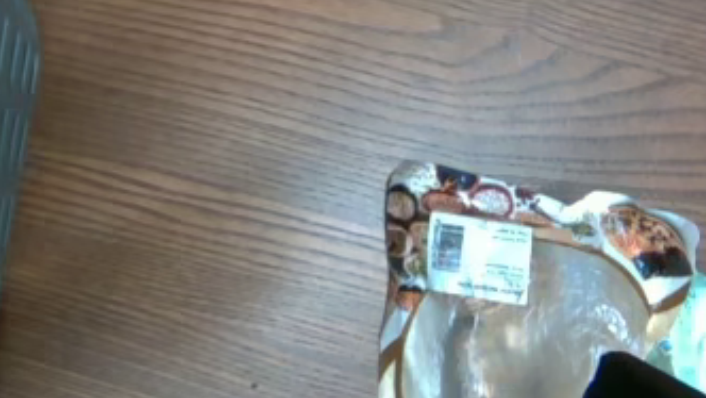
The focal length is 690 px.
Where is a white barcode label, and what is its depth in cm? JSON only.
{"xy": [477, 245], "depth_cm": 34.0}
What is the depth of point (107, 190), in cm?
37.4
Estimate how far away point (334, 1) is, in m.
0.384
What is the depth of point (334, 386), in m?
0.367
